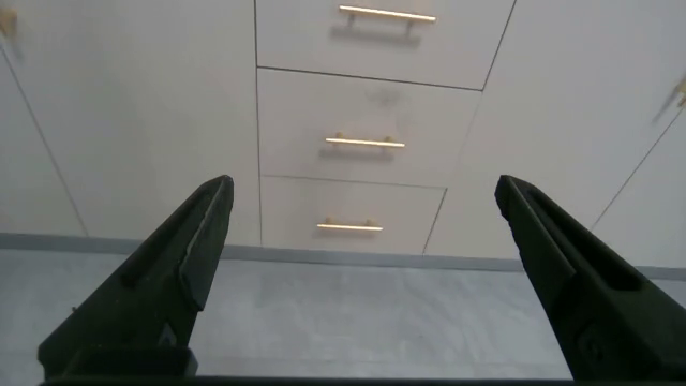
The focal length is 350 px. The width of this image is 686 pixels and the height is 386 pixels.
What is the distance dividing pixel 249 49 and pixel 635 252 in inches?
44.48

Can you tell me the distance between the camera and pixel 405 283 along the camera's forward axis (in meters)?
0.952

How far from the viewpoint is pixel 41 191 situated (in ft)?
2.405

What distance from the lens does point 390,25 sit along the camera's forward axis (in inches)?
22.13

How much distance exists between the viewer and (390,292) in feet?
3.032

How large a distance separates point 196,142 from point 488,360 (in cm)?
80.6

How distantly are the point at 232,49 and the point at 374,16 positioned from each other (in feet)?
0.769

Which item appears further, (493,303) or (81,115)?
(493,303)

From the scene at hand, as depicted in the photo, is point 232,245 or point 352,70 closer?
point 352,70

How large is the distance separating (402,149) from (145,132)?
0.491m

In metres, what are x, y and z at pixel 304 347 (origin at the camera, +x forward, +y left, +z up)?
(0.785, 0.081, -0.340)

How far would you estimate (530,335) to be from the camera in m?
0.892

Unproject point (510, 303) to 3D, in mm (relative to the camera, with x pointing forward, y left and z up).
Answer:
(956, -461, -295)

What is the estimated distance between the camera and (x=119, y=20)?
0.535 m

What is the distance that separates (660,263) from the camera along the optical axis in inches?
40.31

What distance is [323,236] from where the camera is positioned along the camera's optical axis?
0.837m

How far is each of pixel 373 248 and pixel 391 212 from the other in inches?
4.67

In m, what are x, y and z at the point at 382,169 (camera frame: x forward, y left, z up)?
(0.730, -0.084, 0.052)

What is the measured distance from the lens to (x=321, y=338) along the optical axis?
806 millimetres

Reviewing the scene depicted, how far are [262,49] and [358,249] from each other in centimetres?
50.9

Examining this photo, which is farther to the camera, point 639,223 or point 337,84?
point 639,223
